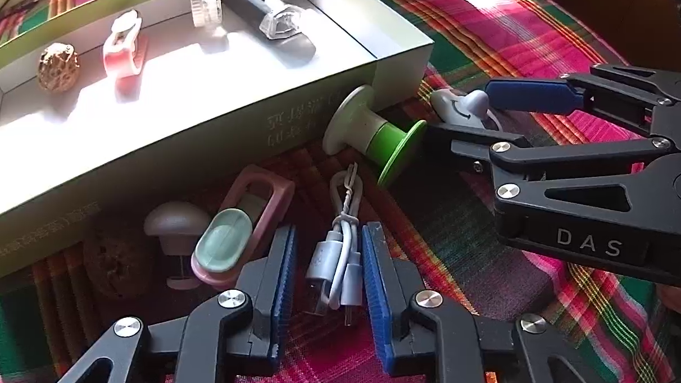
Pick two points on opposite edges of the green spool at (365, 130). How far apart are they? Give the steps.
Physical size ≈ 3.2 cm
Edge pixels: (335, 111), (406, 158)
Size in the image = √((406 − 335)² + (158 − 111)²) = 85 px
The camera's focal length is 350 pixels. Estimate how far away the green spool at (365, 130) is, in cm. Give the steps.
Depth = focal length × physical size / size in the image = 350 × 3.2 / 85 = 13.2 cm
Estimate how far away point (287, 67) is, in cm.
18.8
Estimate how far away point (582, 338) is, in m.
0.10
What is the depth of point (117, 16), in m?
0.19
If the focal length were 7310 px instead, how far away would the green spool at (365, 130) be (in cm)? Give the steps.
Depth = focal length × physical size / size in the image = 7310 × 3.2 / 85 = 275.2 cm
